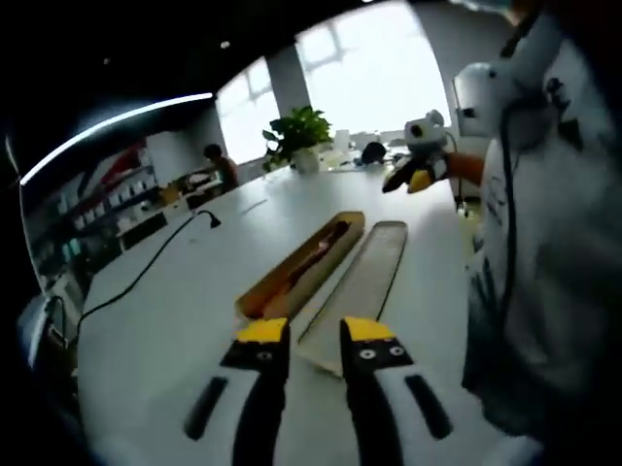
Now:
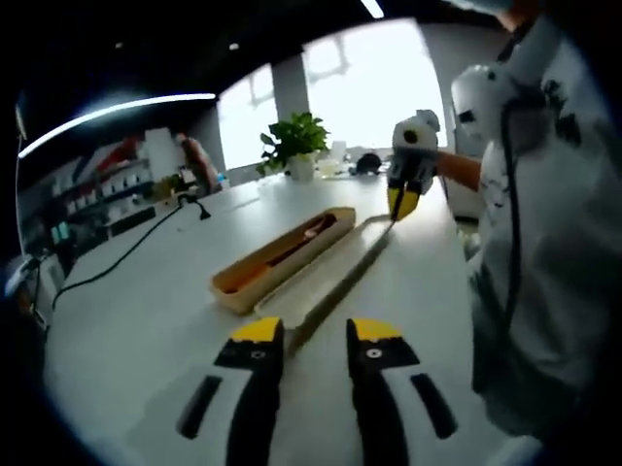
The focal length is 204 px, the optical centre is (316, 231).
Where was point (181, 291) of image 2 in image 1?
[203, 309]
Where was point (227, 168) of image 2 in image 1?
[233, 165]
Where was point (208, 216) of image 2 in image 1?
[218, 223]
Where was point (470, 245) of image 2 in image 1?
[477, 236]
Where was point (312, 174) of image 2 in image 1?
[318, 166]
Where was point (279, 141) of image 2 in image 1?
[282, 136]
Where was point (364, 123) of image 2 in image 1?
[366, 109]
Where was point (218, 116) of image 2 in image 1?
[217, 114]
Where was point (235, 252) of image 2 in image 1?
[252, 264]
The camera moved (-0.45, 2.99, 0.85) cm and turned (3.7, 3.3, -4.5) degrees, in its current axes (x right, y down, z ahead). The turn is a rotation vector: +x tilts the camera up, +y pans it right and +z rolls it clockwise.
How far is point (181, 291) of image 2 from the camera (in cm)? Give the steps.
Match in image 1: (203, 309)
Lens distortion: too large to triangulate
Estimated depth: about 19.5 cm
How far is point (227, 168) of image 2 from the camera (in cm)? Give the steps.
Match in image 1: (233, 165)
Lens distortion: too large to triangulate
Estimated depth: about 391.6 cm
